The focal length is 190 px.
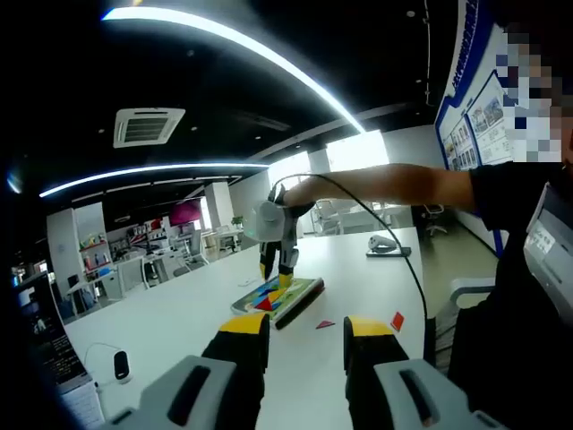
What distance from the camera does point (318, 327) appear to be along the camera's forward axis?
0.34 metres

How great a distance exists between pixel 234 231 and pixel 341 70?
169.96 inches

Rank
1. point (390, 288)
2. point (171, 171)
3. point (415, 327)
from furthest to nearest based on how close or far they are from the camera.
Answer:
point (171, 171)
point (390, 288)
point (415, 327)

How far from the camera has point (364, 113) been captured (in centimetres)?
321.3

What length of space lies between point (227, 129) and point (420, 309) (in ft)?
11.68

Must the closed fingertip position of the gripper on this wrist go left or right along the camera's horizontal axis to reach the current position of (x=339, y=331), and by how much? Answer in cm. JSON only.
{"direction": "right", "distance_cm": 7.4}

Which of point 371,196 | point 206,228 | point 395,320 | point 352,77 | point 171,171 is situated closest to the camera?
point 395,320

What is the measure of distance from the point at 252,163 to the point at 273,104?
246.1 centimetres

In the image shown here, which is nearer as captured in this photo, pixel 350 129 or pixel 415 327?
pixel 415 327

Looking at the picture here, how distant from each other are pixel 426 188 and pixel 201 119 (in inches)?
119.34

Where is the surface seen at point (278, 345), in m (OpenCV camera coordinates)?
(-0.041, 0.215, 0.300)

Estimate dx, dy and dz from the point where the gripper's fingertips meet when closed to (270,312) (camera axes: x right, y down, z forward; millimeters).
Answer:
(-65, 137, 268)

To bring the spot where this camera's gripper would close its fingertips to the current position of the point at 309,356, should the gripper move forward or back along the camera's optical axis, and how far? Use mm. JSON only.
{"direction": "forward", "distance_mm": 133}

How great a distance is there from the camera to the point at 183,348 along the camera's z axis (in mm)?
292

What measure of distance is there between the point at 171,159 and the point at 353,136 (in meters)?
4.14

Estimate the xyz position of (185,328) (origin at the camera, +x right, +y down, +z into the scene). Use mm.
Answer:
(-304, 263, 381)

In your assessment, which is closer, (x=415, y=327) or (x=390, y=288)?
(x=415, y=327)

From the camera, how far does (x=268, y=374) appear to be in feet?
0.74

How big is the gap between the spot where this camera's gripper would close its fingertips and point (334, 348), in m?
0.21

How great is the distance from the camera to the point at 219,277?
807 millimetres

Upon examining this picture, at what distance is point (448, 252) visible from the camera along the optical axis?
2157 mm

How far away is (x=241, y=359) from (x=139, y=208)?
266.44 inches

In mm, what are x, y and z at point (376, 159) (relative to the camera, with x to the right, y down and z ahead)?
(1777, -1611, 4004)

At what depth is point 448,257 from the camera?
202.0cm

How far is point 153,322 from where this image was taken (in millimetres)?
409

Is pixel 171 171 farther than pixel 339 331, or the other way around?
pixel 171 171

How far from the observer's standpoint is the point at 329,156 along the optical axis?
445.1cm
